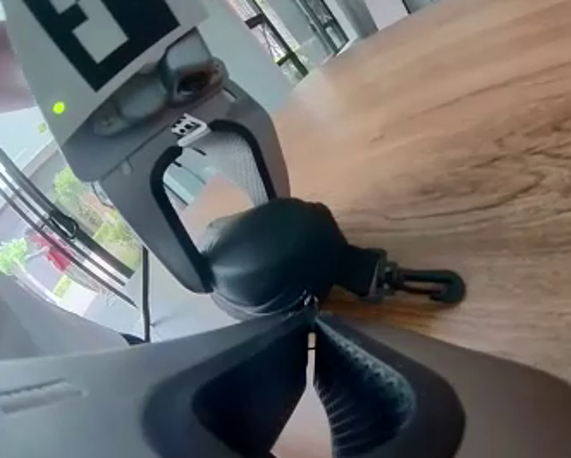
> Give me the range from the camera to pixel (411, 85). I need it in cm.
27.6 cm
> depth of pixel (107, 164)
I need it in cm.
11.4 cm
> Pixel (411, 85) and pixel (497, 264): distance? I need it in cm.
27.1 cm
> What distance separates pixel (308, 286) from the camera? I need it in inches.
4.9 in
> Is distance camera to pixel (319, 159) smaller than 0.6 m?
Yes
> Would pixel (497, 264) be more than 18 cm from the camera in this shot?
No
